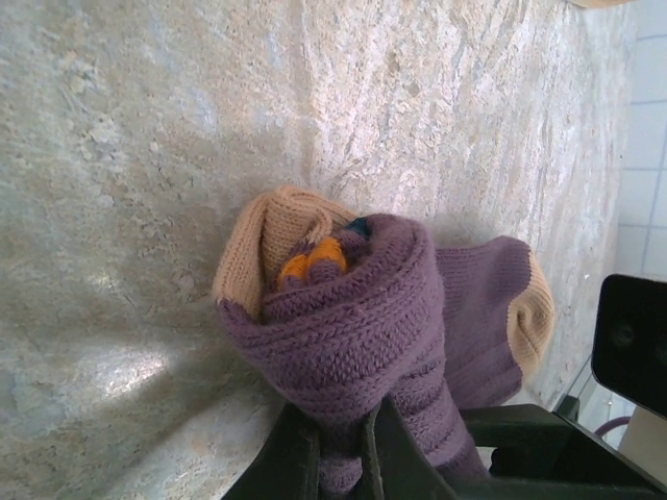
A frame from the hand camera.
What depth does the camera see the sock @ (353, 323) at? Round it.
7 centimetres
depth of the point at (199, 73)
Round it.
8 centimetres
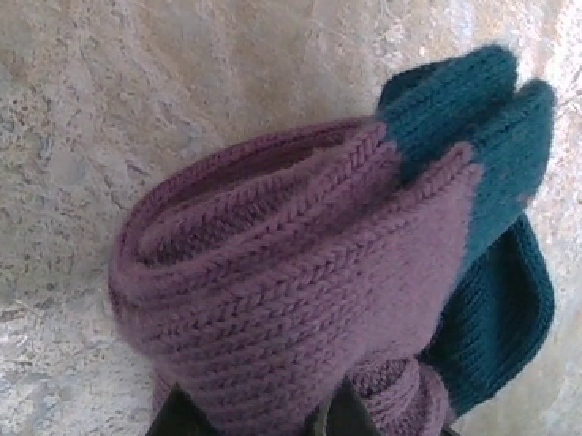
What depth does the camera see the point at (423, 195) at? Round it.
7 centimetres
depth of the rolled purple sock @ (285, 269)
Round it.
6 centimetres
